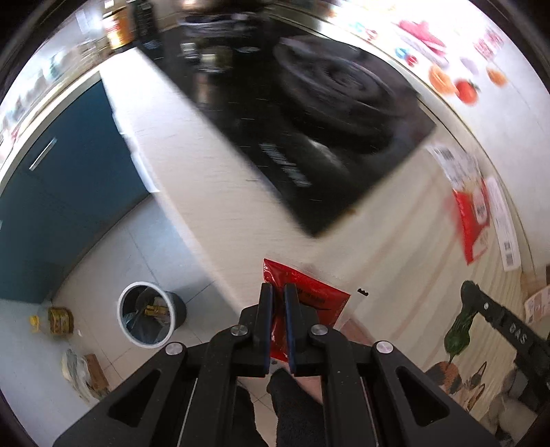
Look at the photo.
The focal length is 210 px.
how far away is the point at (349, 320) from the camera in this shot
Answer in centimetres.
18.9 centimetres
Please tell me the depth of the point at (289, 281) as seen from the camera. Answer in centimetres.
12.1 centimetres
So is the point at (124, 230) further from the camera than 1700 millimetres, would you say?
No
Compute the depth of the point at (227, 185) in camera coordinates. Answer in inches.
8.7 inches
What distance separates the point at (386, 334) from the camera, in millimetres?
188 millimetres
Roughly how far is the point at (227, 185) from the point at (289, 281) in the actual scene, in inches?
5.6 inches
